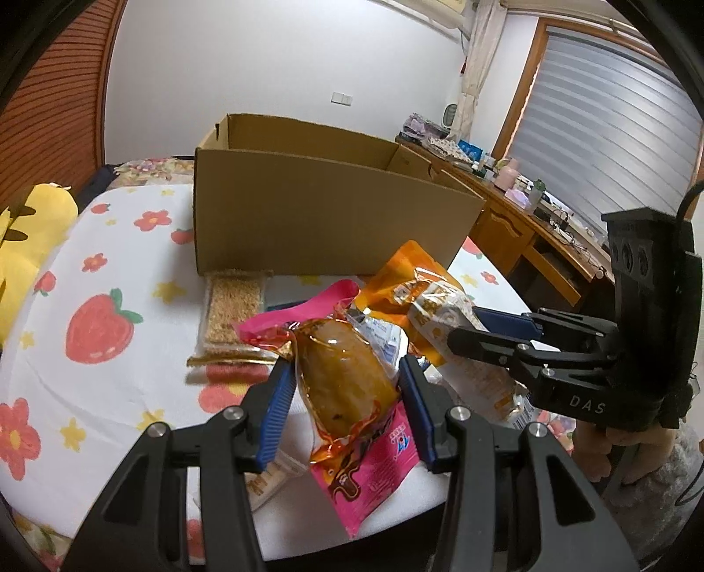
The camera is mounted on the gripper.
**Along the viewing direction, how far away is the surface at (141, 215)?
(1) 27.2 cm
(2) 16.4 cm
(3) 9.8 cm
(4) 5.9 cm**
1

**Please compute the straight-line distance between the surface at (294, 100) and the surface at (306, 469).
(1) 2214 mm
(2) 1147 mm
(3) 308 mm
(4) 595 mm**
1

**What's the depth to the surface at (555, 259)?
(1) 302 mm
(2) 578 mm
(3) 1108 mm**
3

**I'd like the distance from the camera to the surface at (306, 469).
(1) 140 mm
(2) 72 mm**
1

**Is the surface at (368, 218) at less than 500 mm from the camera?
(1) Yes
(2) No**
1

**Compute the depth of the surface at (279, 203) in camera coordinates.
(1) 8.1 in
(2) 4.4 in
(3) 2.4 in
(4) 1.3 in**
1

